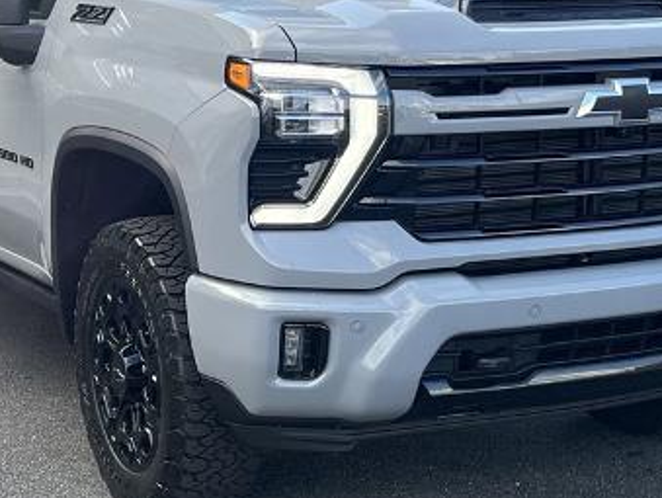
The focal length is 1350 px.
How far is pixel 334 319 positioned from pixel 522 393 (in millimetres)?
550

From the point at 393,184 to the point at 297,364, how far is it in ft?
1.61

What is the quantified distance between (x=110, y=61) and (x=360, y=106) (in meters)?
0.99

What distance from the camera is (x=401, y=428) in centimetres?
333

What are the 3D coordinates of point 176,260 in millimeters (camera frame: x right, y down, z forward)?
(-407, 31, 3545)

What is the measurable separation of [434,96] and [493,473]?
158 centimetres

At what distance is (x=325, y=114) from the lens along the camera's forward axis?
321cm

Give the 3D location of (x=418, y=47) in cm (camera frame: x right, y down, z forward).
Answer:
(21, -48, 323)

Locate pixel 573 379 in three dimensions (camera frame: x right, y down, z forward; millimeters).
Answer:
(611, 329, 3437)

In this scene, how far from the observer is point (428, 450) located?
15.0 feet

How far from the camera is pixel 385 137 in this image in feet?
10.5

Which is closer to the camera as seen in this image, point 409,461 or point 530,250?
point 530,250

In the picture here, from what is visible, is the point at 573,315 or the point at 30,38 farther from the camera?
the point at 30,38

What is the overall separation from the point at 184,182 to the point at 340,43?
55 cm

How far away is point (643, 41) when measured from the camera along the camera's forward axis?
3447mm

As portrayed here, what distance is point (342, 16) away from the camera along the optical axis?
3331 millimetres

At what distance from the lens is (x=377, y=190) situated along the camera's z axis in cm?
325

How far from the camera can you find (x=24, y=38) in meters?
4.34

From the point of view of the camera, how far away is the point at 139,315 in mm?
3702

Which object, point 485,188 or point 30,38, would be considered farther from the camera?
point 30,38

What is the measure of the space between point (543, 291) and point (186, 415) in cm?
97
